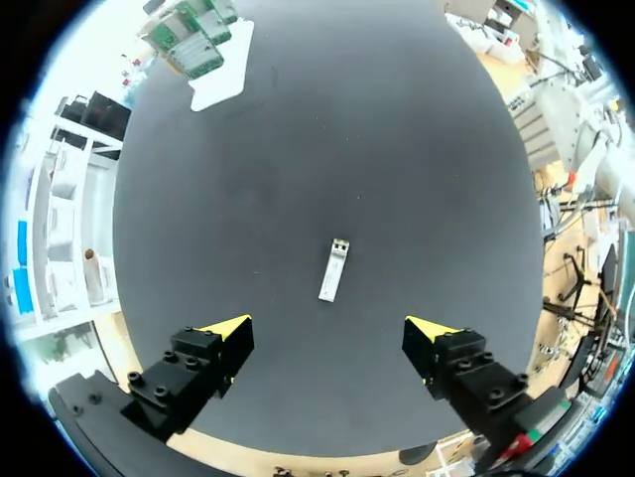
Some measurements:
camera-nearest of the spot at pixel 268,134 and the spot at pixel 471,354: The spot at pixel 471,354
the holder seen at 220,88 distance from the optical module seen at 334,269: 0.286 m
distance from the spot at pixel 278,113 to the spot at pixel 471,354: 0.261 m
